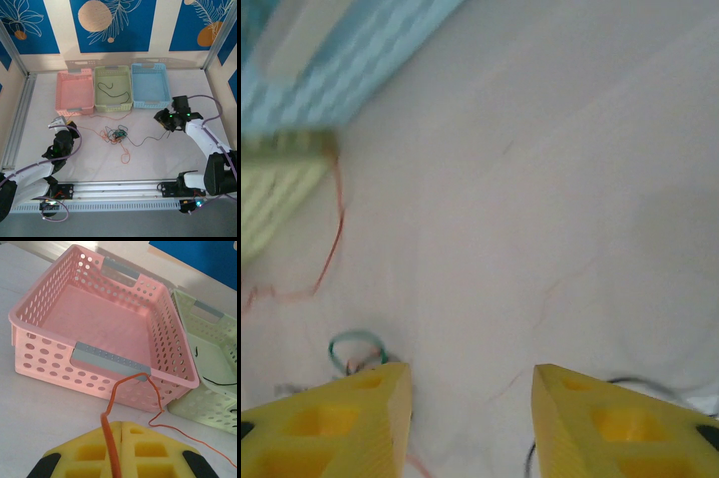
### How much further along its pointing direction must the tool tip go to reach the level of the green basket at (248, 204), in meters?
0.160 meters

### lateral offset of the green basket at (248, 204) from the gripper fingers, in meters?
left by 0.141 meters

